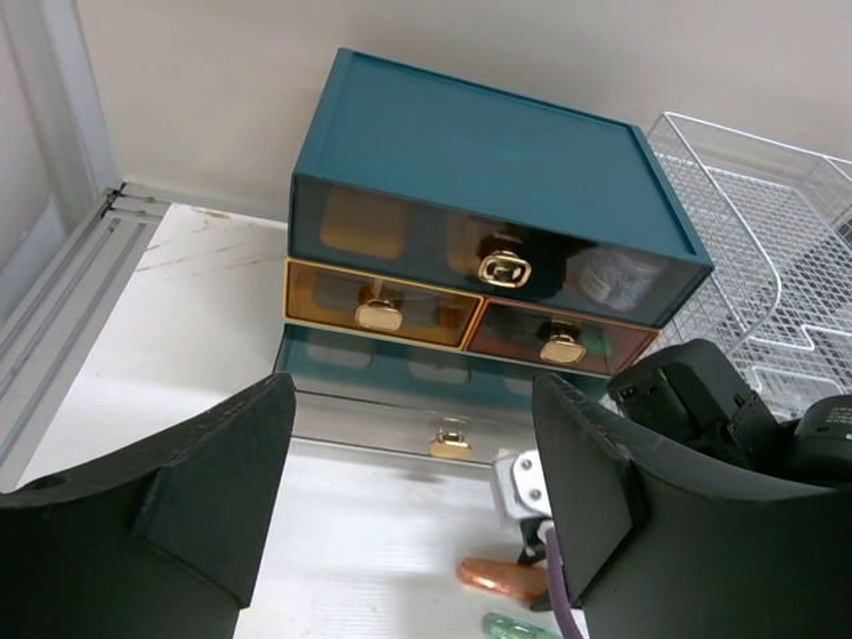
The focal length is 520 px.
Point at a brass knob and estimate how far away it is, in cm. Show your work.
Location: (447, 445)
Endpoints: (430, 443), (472, 448)
Apparent size = √((472 - 430)² + (448 - 443)²) = 42 px
True size ≈ 3.7 cm
Distance = focal length × true size / apparent size = 520 × 3.7 / 42 = 45.8 cm
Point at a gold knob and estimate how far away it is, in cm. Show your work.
Location: (503, 269)
Endpoints: (482, 261), (529, 277)
Apparent size = √((529 - 482)² + (277 - 261)²) = 50 px
True size ≈ 3.8 cm
Distance = focal length × true size / apparent size = 520 × 3.8 / 50 = 39.5 cm
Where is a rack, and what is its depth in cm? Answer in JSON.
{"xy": [767, 203], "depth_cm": 65.1}
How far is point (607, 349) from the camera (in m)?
0.48
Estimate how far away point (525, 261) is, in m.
0.39
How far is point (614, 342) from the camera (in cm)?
47.4
